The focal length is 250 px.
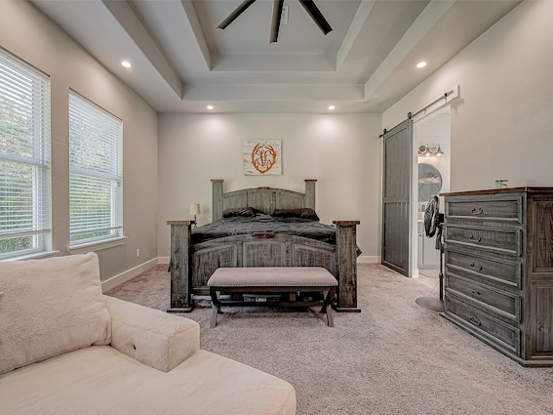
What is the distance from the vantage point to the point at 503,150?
2.47 m

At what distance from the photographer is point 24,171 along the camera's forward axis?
6.87 ft

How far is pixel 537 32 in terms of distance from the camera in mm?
2155

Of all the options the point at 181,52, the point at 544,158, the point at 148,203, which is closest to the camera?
the point at 544,158

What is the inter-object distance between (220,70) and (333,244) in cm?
308

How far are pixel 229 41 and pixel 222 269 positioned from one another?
122 inches

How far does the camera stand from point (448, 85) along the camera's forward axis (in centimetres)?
317

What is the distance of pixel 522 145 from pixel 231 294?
9.67 ft

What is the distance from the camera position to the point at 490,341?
2.02 metres

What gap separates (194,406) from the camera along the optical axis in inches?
29.3

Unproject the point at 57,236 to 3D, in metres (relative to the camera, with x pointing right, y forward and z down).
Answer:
(-2.16, 2.36, 0.29)

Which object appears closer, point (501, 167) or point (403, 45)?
point (501, 167)

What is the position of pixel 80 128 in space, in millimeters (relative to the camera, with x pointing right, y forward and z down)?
(-2253, 2765, -904)

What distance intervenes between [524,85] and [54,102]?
14.2 ft

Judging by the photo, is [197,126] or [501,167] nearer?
[501,167]

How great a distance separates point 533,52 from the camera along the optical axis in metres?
2.18

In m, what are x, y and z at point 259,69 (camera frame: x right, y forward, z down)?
(-0.27, 3.83, -2.12)

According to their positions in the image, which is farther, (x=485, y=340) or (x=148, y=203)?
(x=148, y=203)

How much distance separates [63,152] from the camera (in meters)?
2.45

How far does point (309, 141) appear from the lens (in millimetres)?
4830

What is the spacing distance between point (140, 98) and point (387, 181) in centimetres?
447

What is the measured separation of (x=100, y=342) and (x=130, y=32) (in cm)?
289

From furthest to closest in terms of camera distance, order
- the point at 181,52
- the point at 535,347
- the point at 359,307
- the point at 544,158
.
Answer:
1. the point at 181,52
2. the point at 359,307
3. the point at 544,158
4. the point at 535,347
